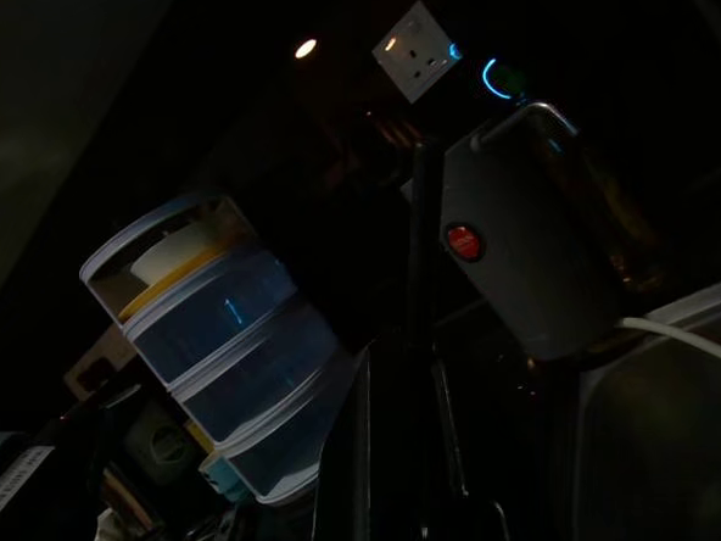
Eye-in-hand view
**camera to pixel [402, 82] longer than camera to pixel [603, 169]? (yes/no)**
Yes

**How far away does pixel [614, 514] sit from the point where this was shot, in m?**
Roughly 0.388 meters from the viewpoint.

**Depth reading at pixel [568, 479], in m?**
0.382 meters, roughly.

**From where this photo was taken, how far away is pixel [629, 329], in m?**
I'd estimate 0.487 meters.

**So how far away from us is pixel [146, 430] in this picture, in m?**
It's 0.887 meters away.

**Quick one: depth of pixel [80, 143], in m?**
Its depth is about 0.667 meters.

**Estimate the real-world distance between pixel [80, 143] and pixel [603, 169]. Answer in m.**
About 0.650 meters.

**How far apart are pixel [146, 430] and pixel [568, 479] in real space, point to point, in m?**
Approximately 0.754 meters.

